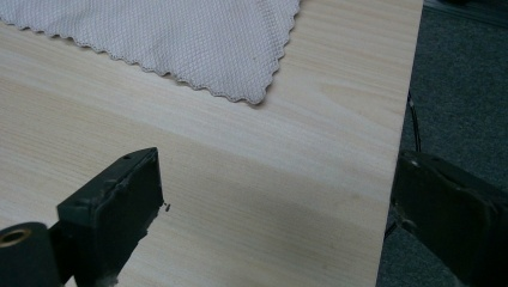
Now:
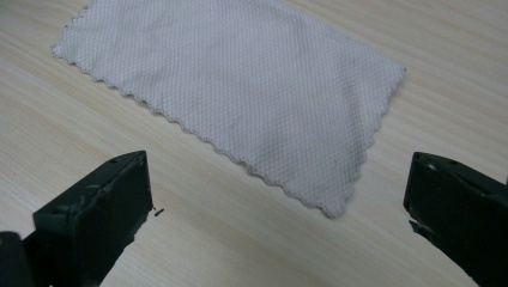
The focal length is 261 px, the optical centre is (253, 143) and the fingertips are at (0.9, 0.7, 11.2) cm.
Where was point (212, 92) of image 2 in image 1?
[136, 21]
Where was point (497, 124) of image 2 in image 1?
[403, 10]
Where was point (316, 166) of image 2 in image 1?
[238, 66]
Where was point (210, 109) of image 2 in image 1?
[135, 36]
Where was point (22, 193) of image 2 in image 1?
out of view
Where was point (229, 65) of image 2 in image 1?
out of view
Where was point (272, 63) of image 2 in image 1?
out of view
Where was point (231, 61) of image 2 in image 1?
out of view
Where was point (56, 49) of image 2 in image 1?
out of view
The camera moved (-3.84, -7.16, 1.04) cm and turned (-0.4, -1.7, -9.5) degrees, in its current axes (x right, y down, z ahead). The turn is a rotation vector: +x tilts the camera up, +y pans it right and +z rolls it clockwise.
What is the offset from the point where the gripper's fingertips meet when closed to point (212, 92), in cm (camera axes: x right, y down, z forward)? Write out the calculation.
In image 1: (136, 21)
Lens distortion: small
Without the rotation = (136, 21) rotated by (0.4, 1.7, 9.5) degrees = (166, 3)
Shift in y = 3 - 92 = -89 px
Pixels from centre = 3 - 143 = -140 px
Depth = (focal length * move down - pixels from centre * move ahead) / shift = (261 * (-7.16) - (-140) * 1.04) / (-89) = (-1868.76 - (-145.6)) / (-89) = -1723.16 / (-89) = 19.4 cm
Right of the camera = (x - centre x) * depth / focal length = (212 - 253) * 19.4 / 261 = -3.0 cm
Down from the camera = (y - centre y) * depth / focal length = (92 - 143) * 19.4 / 261 = -3.8 cm
From the fingertips = (right, down, depth) - fingertips = (-3.0, -3.8, 19.4) - (0.9, 0.7, 11.2) = (-3.9, -4.5, 8.2) cm
Is that point where the fingertips would close? no
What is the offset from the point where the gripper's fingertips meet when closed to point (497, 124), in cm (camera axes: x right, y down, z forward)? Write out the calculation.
In image 1: (403, 10)
Lens distortion: small
Without the rotation = (403, 10) rotated by (0.4, 1.7, 9.5) degrees = (435, 33)
Shift in y = 33 - 124 = -91 px
Pixels from centre = 33 - 143 = -110 px
Depth = (focal length * move down - pixels from centre * move ahead) / shift = (261 * (-7.16) - (-110) * 1.04) / (-91) = (-1868.76 - (-114.4)) / (-91) = -1754.36 / (-91) = 19.3 cm
Right of the camera ≈ 18.2 cm
Down from the camera ≈ -1.4 cm
From the fingertips = (right, down, depth) - fingertips = (18.2, -1.4, 19.3) - (0.9, 0.7, 11.2) = (17.3, -2.1, 8.1) cm
Is that point where the fingertips would close? no
